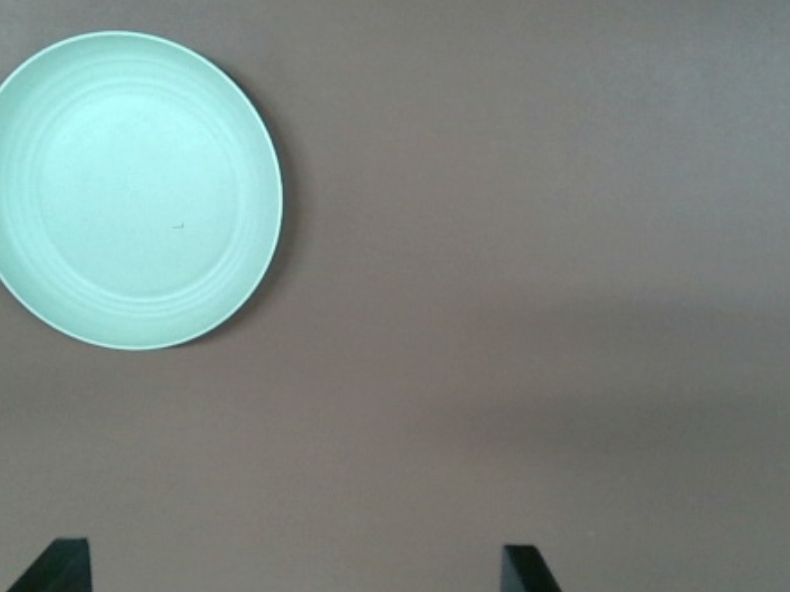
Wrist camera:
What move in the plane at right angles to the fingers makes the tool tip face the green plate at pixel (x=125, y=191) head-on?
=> 15.1 centimetres to the left and 10.1 centimetres up.
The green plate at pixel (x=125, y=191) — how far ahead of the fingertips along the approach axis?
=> Approx. 36.7 centimetres.
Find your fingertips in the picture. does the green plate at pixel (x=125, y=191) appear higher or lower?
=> Higher.
